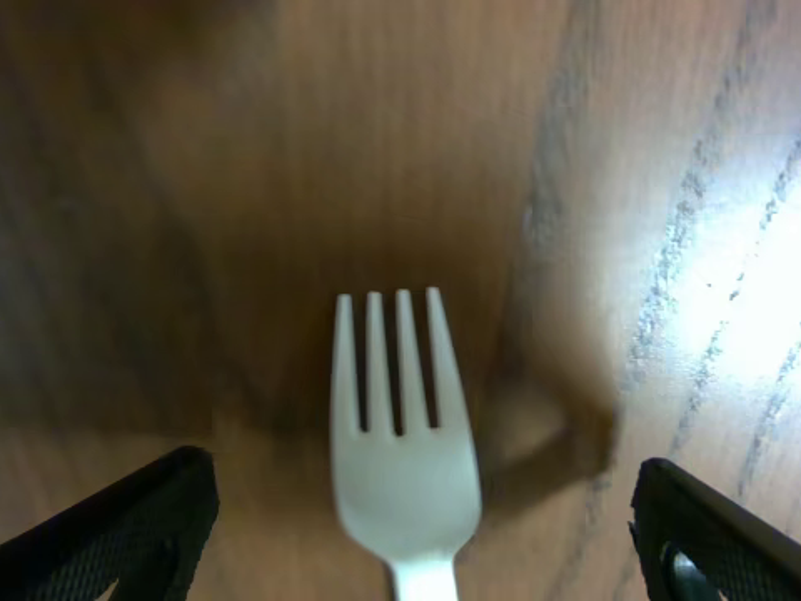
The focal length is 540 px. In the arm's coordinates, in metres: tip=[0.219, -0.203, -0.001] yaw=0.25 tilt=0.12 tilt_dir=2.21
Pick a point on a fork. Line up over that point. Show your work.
Fork: at (404, 476)
Spot straight below the gripper: (421, 476)
Offset right in the picture ≈ -0.003 m
Offset up in the picture ≈ 0.000 m
Picture right, in the arm's axes = (cos(yaw), sin(yaw)) = (cos(0.25), sin(0.25)) = (0.969, 0.247)
Picture up, in the arm's axes = (-sin(yaw), cos(yaw)) = (-0.247, 0.969)
Move = offset right · picture right + offset up · picture up = -0.003 · (0.969, 0.247) + 0.000 · (-0.247, 0.969) = (-0.003, -0.001) m
New position = tip + move = (0.219, -0.203) + (-0.003, -0.001) = (0.216, -0.204) m
Distance to move = √((-0.003)² + (-0.001)²) = 0.003 m
Lined up before the move (within 0.02 m)? 0.003 < 0.02, so yes
